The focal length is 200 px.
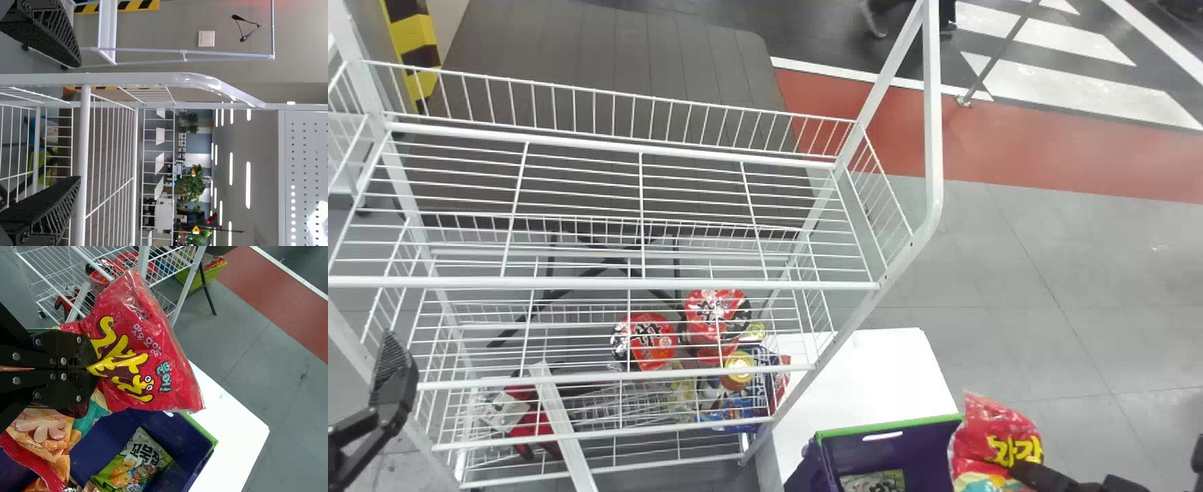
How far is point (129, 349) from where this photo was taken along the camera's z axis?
20.1cm

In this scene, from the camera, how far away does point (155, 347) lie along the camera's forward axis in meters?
0.20

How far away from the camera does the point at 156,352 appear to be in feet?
0.64

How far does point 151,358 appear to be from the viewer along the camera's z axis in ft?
0.64

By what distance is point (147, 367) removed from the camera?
19.2 cm

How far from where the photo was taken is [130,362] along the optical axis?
18.6 centimetres

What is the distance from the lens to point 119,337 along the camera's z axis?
20.1 centimetres

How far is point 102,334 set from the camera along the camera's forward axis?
20.5cm

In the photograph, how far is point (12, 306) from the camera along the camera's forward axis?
1.52 m
